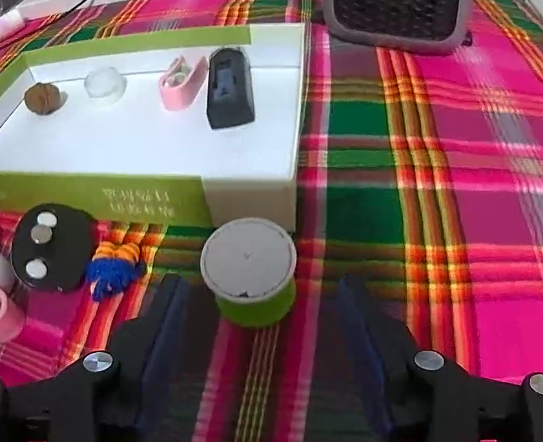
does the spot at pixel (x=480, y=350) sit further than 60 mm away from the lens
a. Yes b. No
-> a
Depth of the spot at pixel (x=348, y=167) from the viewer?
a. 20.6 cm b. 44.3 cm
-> a
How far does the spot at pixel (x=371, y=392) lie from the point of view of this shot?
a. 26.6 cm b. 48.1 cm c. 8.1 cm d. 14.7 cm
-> c
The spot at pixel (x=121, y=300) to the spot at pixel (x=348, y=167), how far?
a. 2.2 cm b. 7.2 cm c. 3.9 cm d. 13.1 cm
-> d
